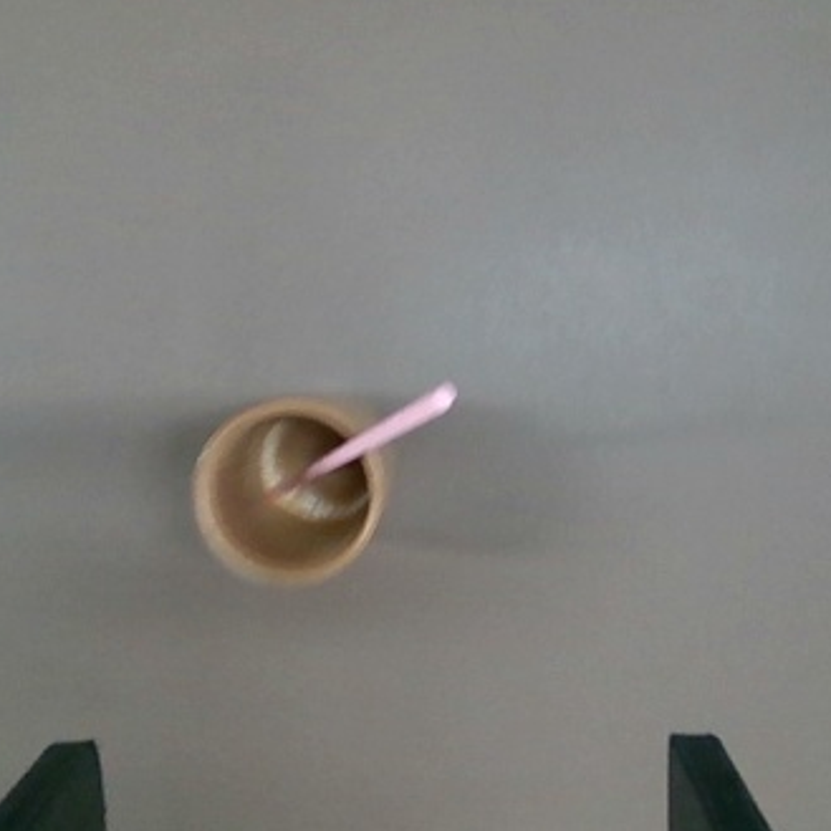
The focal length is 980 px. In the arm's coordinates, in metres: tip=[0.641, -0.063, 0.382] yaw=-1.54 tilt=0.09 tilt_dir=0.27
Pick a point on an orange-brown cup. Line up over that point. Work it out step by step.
Orange-brown cup: at (279, 534)
Spot straight below the gripper: (440, 486)
Offset right in the image ~ -0.080 m
Offset up in the image ~ -0.017 m
Image right, in the arm's axes = (cos(yaw), sin(yaw)) = (cos(-1.54), sin(-1.54)) = (0.031, -1.000)
Image up, in the arm's axes = (-sin(yaw), cos(yaw)) = (1.000, 0.031)
Move = offset right * image right + offset up * image up = -0.080 * (0.031, -1.000) + (-0.017) * (1.000, 0.031) = (-0.019, 0.079) m
Goal = tip + move = (0.641, -0.063) + (-0.019, 0.079) = (0.622, 0.016) m
Length of the move = sqrt((-0.019)**2 + 0.079**2) = 0.081 m
Lined up to begin with (within 0.02 m)? 0.081 >= 0.02, so no
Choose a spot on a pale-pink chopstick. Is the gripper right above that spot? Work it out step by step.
Pale-pink chopstick: at (440, 397)
Spot straight below the gripper: (440, 486)
Offset right in the image ~ 0.002 m
Offset up in the image ~ 0.051 m
Image right, in the arm's axes = (cos(yaw), sin(yaw)) = (cos(-1.54), sin(-1.54)) = (0.031, -1.000)
Image up, in the arm's axes = (-sin(yaw), cos(yaw)) = (1.000, 0.031)
Move = offset right * image right + offset up * image up = 0.002 * (0.031, -1.000) + 0.051 * (1.000, 0.031) = (0.051, 0.000) m
Goal = tip + move = (0.641, -0.063) + (0.051, 0.000) = (0.692, -0.063) m
Length of the move = sqrt(0.051**2 + 0.000**2) = 0.051 m
Lined up (within 0.02 m)? 0.051 >= 0.02, so no
